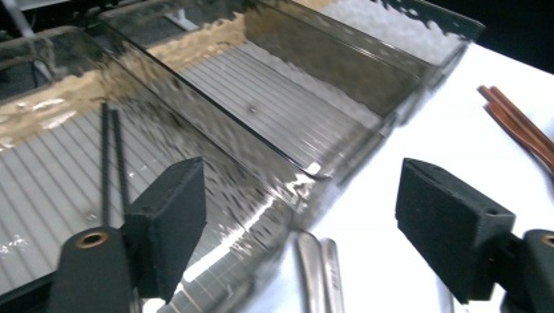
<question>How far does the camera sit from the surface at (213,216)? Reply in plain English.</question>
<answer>I'd say 22.8 cm.</answer>
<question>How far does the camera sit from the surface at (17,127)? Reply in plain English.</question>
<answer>I'd say 25.6 cm.</answer>
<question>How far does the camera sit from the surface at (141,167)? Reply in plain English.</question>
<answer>I'd say 24.9 cm.</answer>
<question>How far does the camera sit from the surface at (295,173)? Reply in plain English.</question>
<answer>I'd say 17.8 cm.</answer>
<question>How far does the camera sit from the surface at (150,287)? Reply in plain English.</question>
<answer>I'd say 6.8 cm.</answer>
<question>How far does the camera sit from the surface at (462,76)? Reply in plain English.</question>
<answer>I'd say 40.5 cm.</answer>
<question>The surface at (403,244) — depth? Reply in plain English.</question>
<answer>It's 23.2 cm away.</answer>
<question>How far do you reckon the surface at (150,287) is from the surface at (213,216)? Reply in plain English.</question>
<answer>About 16.2 cm apart.</answer>
